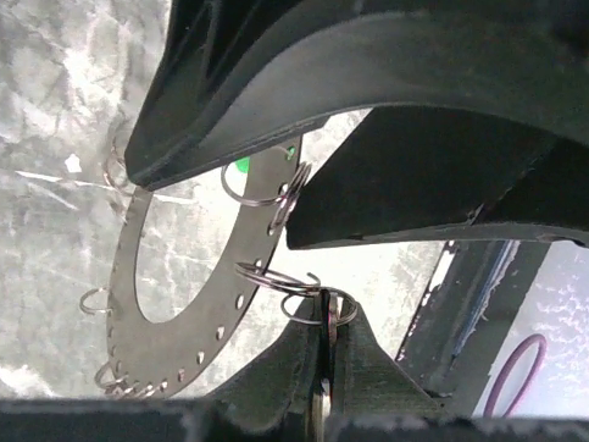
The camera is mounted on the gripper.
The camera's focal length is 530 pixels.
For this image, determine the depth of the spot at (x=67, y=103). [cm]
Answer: The depth is 25 cm.
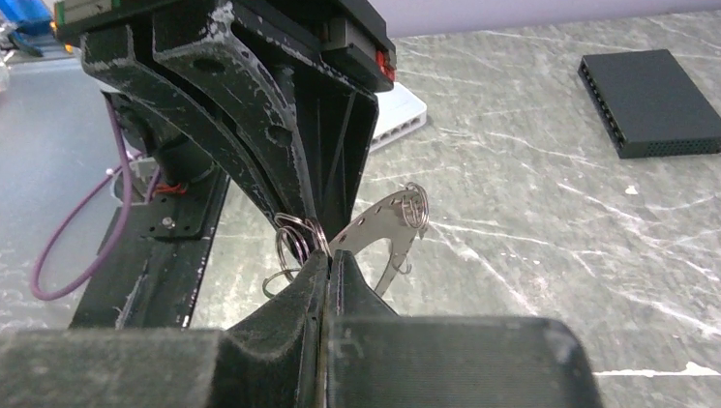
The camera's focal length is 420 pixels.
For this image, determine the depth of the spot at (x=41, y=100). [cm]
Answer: The depth is 65 cm.
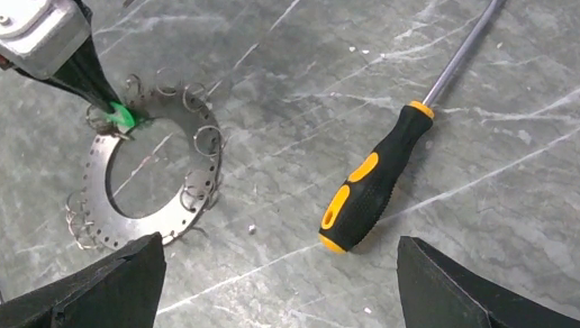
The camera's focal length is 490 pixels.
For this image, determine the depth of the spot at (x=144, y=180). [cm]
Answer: The depth is 40 cm.
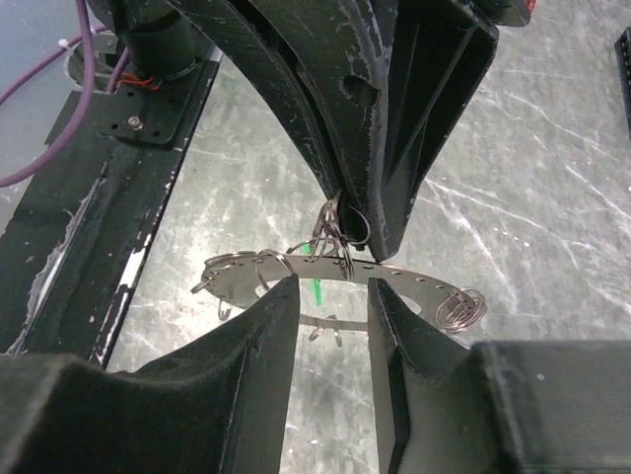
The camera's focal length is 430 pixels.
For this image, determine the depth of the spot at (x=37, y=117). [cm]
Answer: The depth is 43 cm.
